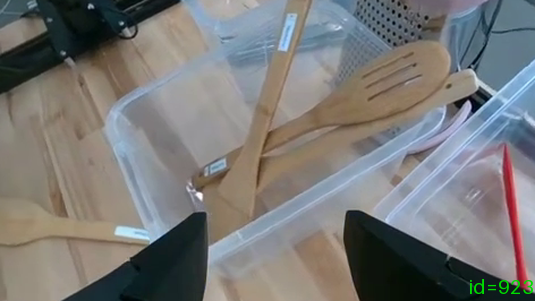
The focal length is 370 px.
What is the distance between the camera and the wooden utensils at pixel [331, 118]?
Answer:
336 millimetres
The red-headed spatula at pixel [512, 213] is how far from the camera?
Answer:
373 millimetres
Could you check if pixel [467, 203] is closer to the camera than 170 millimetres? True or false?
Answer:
false
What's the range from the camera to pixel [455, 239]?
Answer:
383 millimetres
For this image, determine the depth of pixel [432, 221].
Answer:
396 millimetres
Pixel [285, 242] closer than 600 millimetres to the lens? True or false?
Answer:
true
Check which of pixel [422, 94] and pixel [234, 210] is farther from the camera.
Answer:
pixel [234, 210]
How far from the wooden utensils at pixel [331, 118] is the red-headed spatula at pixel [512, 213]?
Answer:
210 millimetres
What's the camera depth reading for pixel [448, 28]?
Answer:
303 millimetres
